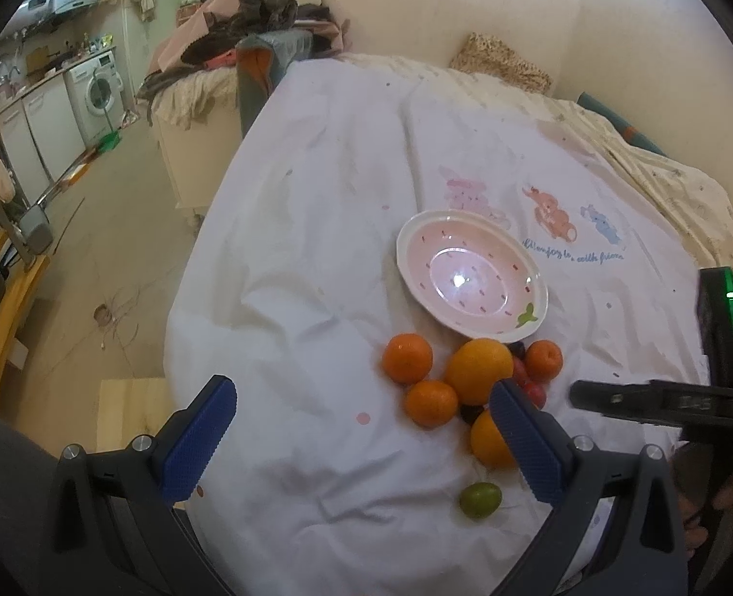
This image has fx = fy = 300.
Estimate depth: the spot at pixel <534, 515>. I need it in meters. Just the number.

0.171

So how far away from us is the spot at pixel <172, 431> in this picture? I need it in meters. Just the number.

0.067

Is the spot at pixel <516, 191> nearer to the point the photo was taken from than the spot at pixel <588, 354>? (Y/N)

N

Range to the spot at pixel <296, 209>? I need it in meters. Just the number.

0.322

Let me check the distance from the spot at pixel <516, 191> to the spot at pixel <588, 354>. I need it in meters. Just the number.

0.320

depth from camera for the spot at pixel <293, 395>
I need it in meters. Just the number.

0.211

